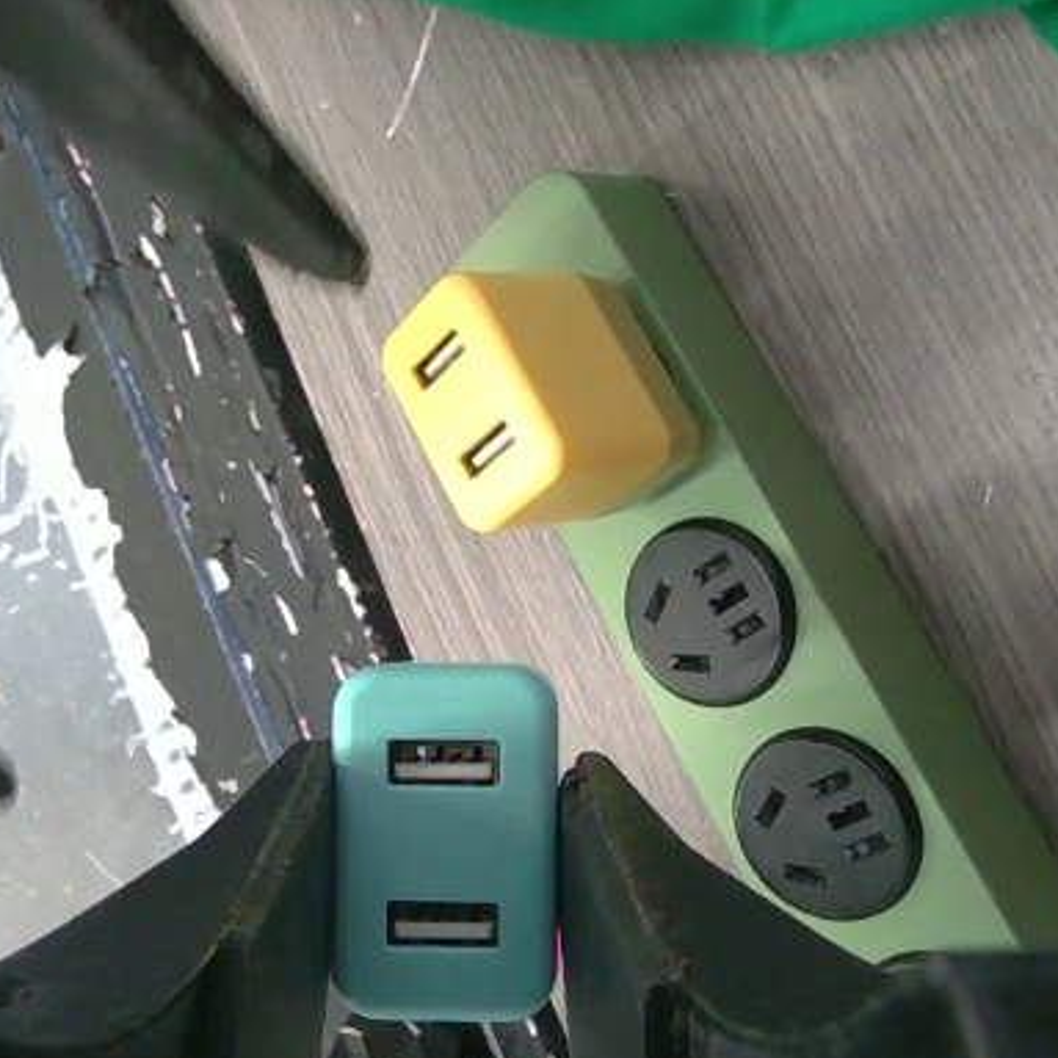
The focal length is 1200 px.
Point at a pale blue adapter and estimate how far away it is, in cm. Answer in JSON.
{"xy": [446, 725], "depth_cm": 13.3}
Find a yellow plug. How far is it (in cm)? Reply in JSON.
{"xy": [529, 377], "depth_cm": 19.0}
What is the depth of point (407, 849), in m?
0.132
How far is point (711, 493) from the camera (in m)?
0.224
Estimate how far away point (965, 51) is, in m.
0.205
